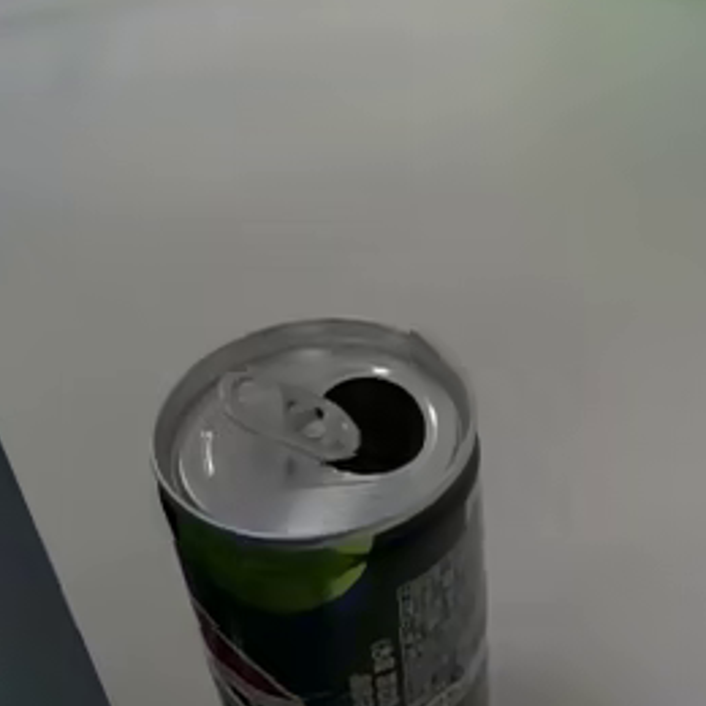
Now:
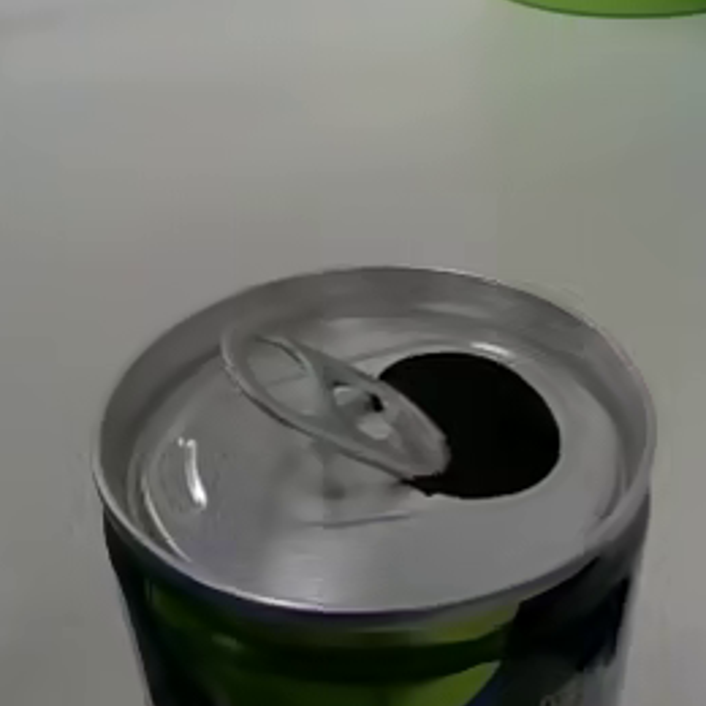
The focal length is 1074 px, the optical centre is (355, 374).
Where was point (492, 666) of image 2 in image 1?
[362, 566]
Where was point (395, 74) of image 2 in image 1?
[442, 55]
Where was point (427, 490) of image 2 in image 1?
[341, 468]
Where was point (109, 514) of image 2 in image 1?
[160, 483]
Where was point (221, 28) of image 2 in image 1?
[291, 6]
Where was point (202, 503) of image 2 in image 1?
[212, 473]
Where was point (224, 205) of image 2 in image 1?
[283, 187]
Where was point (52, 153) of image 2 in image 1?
[142, 136]
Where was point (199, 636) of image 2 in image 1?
[208, 548]
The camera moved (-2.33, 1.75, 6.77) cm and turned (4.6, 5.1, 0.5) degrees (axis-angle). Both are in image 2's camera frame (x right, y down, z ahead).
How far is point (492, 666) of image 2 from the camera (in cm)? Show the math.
Same point in image 1: (362, 566)
Lens distortion: small
Corrected for the turn = (362, 566) rotated by (-4.6, -5.1, -0.5) degrees = (268, 658)
Parallax in x = 268 − 492 = -224 px
Pixels from centre = 268 − 355 = -87 px
Depth = (focal length × move right − pixels from centre × move ahead) / parallax = (1074 × (-2.33) − (-87) × 6.77) / (-224) = (-2502.42 − (-588.99)) / (-224) = -1913.43 / (-224) = 8.5 cm
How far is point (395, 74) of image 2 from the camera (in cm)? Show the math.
Same point in image 1: (442, 55)
Lens distortion: small
Corrected for the turn = (442, 55) rotated by (-4.6, -5.1, -0.5) degrees = (343, 147)
Parallax in y = 147 − 74 = 73 px
Pixels from centre = 147 − 374 = -227 px
Depth = (focal length × move down − pixels from centre × move ahead) / parallax = (1074 × 1.75 − (-227) × 6.77) / 73 = (1879.5 − (-1536.79)) / 73 = 3416.29 / 73 = 46.8 cm
